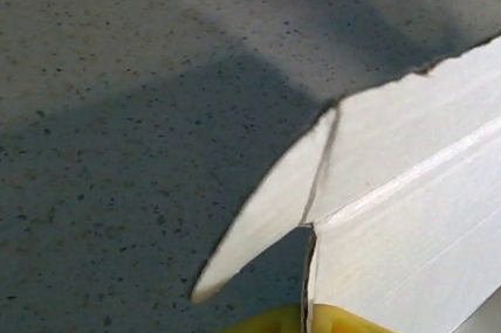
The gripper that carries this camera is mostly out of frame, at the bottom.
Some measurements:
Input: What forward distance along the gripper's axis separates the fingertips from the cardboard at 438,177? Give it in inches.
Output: 1.1 in
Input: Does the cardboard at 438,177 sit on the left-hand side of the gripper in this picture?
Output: nope
